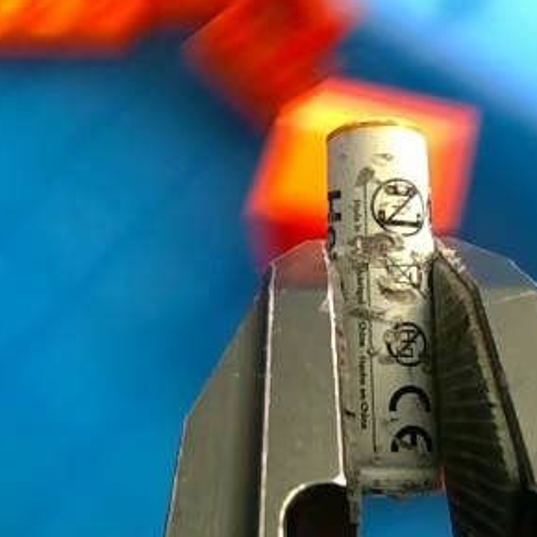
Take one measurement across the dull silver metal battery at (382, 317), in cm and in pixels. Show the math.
Physical size ≈ 4.9 cm
Edges: (378, 122), (387, 491)
Size in the image = √((387 − 378)² + (491 − 122)²) = 369 px
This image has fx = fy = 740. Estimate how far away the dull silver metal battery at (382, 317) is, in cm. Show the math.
Distance = focal length × physical size ÷ size in the image = 740 × 4.9 ÷ 369 = 9.8 cm
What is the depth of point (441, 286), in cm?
8.8
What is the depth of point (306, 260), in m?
0.091
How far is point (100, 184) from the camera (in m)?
0.167
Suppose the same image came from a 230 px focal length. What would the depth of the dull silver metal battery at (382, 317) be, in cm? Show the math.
Distance = focal length × physical size ÷ size in the image = 230 × 4.9 ÷ 369 = 3.1 cm
